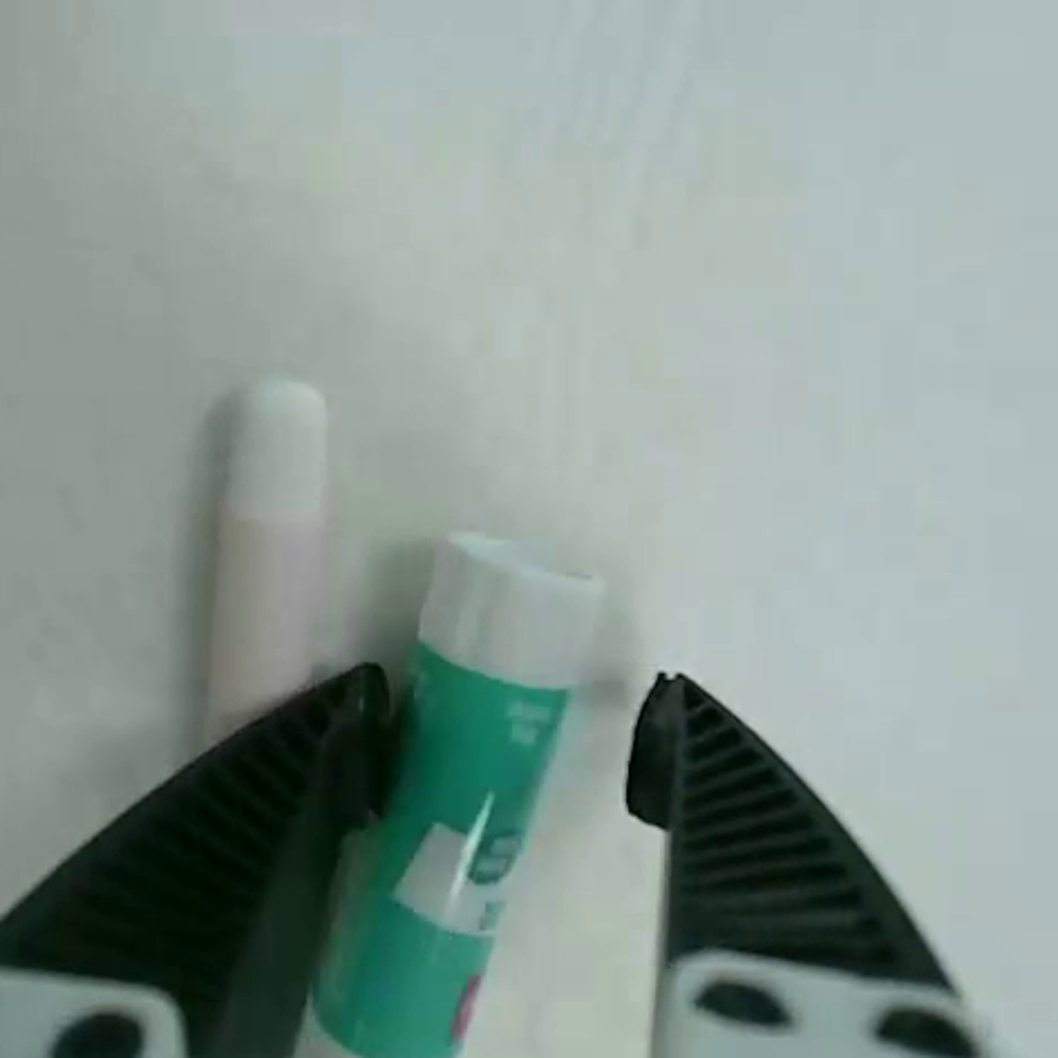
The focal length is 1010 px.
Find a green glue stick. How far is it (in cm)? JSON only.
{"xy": [470, 808], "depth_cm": 13.1}
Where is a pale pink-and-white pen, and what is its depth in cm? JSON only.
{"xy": [269, 540], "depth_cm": 13.3}
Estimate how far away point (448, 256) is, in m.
0.13
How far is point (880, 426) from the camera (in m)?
0.15
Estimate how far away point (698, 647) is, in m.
0.16
